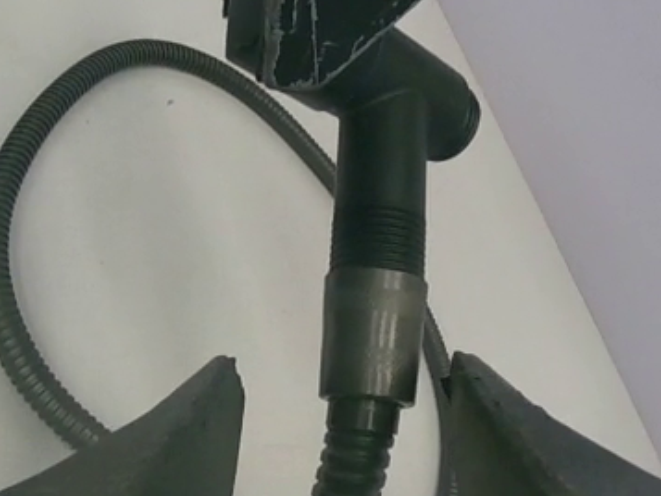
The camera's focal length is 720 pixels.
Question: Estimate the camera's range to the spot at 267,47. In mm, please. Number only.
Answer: 136

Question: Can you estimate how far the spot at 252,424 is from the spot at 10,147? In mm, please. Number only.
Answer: 164

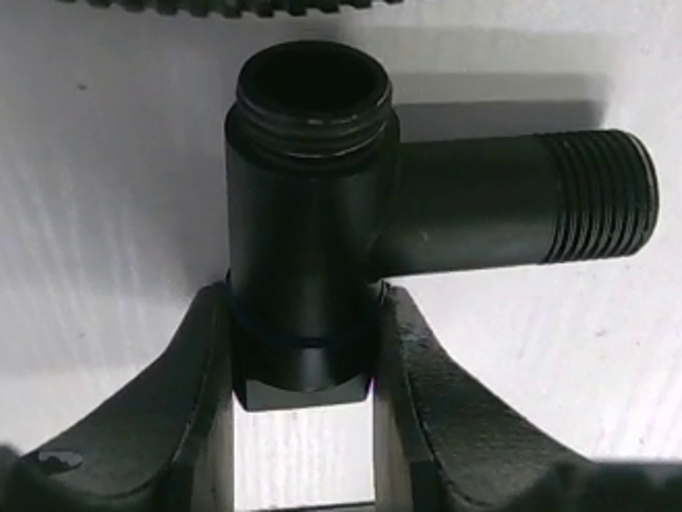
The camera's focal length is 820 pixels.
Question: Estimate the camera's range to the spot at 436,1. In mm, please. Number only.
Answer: 107

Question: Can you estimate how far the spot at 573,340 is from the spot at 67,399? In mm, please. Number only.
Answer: 101

